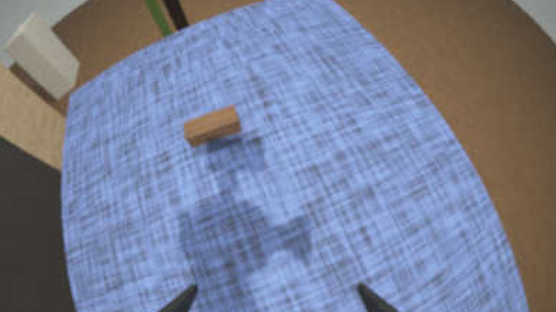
1. The block: nearer than 0.1 metres to the end effector's fingertips? Return JSON.
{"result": false}
2. How far is the spot at x=294, y=56 laterally from where the fingertips are in m? Return JSON. Count right as positive.
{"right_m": 0.024}
3. Measure how far the spot at x=407, y=104 is from the gripper's fingertips. Report lengths in m. Return JSON.
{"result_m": 0.278}
4. How far am I from the spot at x=143, y=235, measured at the fingertips in m? Return JSON.
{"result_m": 0.200}
